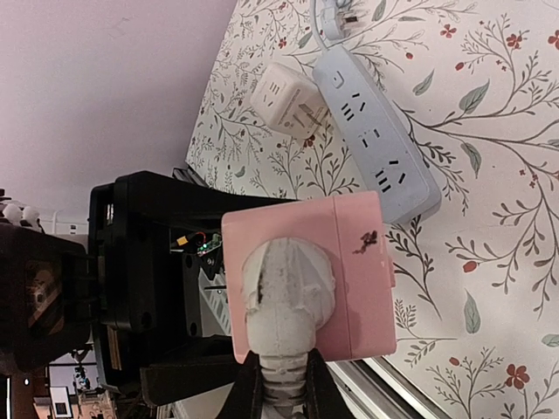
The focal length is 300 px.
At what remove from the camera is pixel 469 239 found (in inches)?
6.90

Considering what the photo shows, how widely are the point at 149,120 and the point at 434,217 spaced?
1.925ft

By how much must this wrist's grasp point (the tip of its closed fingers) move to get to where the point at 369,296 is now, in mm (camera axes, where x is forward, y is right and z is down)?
(3, 29, -22)

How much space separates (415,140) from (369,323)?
0.553 ft

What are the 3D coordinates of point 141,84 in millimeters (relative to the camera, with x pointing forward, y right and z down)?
(533, -288, -256)

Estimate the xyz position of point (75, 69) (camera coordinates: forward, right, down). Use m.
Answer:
(0.445, -0.403, -0.273)

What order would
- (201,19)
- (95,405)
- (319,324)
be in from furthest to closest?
(95,405)
(201,19)
(319,324)

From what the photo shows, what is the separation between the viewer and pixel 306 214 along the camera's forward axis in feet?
0.34

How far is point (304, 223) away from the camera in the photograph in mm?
104

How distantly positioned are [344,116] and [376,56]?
0.08 metres

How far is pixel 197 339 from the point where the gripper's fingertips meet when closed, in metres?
0.08

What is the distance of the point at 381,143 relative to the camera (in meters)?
0.21

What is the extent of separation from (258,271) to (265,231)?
0.93 inches

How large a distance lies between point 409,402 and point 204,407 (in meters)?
0.25

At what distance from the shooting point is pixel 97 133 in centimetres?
53.9

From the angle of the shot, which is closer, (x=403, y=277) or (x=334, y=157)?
(x=403, y=277)

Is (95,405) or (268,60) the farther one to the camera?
(95,405)

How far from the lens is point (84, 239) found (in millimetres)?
123

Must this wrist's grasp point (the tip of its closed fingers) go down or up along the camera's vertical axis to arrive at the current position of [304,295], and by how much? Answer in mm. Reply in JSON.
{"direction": "up", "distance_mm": 28}

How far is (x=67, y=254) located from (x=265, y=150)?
1.023ft

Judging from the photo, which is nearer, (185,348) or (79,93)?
(185,348)

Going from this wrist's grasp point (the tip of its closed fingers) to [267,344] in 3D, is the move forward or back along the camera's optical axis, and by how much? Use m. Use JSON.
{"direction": "back", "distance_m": 0.017}

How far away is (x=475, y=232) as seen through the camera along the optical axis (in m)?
0.17

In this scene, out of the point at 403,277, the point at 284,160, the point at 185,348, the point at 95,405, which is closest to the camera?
the point at 185,348

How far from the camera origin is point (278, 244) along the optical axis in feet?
0.29

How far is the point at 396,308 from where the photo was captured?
0.21 m

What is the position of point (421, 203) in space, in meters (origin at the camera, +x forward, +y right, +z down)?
(0.182, 0.093, -0.003)
